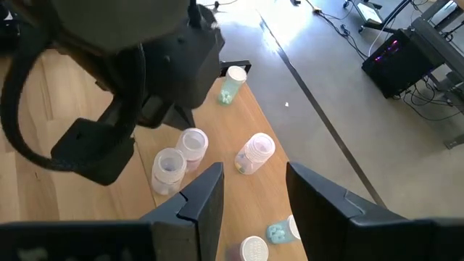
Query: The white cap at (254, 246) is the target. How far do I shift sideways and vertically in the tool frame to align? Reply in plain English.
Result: The in-plane displacement from the gripper axis to the white cap at (254, 246) amounts to 0.5 centimeters to the right and 11.8 centimeters down.
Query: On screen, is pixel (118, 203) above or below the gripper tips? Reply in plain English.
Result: Pixel (118, 203) appears below the gripper tips in the frame.
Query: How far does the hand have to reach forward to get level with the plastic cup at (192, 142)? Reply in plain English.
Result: Counting only the direction the gripper points, the plastic cup at (192, 142) is ahead of the jaw tips by 14.6 centimeters.
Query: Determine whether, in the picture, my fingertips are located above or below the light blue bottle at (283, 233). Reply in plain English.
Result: In the picture, the fingertips are above the light blue bottle at (283, 233).
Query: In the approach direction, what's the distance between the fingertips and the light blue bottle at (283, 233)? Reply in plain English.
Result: Projected onto the approach axis, the distance from the fingertips to the light blue bottle at (283, 233) comes to 10.3 centimeters.
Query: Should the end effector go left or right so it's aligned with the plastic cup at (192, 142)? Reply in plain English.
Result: In the photo, the plastic cup at (192, 142) is found to the left of the gripper.
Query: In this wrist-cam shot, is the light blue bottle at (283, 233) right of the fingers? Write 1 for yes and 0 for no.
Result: 1
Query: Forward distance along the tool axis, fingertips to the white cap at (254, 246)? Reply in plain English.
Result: To be level with the white cap at (254, 246), the gripper must still advance 6.6 centimeters.
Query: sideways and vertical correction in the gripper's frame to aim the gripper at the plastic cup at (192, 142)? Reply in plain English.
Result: To center the plastic cup at (192, 142) on the tool axis, the gripper moves 6.0 centimeters to the left and 4.9 centimeters down.
